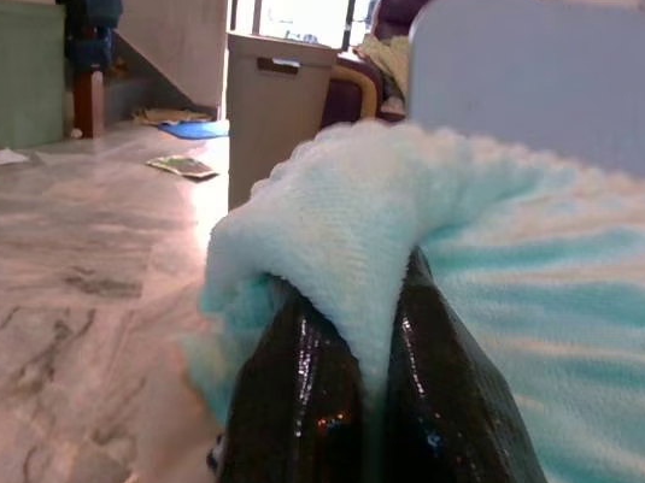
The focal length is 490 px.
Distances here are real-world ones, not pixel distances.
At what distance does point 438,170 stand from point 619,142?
33.3 cm

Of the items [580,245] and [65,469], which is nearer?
[580,245]

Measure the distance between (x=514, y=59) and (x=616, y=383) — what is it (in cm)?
33.5

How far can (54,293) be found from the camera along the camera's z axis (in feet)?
3.49

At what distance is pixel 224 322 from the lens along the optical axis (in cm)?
9.9

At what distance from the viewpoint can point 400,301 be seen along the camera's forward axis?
2.79 inches

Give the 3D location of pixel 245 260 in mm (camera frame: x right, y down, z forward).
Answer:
(-13, 3, 81)

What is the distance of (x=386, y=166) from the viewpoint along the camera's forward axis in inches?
3.61

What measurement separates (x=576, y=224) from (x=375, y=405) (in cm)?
9.1

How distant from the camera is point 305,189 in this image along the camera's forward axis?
0.266 feet

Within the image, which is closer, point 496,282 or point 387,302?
point 387,302

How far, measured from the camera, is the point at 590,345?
0.317 ft

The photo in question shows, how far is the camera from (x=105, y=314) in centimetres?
101.9

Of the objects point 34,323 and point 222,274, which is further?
point 34,323

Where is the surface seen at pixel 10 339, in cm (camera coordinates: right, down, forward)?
(-58.3, 18.2, 91.4)

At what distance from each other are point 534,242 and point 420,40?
0.30 metres

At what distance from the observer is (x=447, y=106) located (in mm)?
379
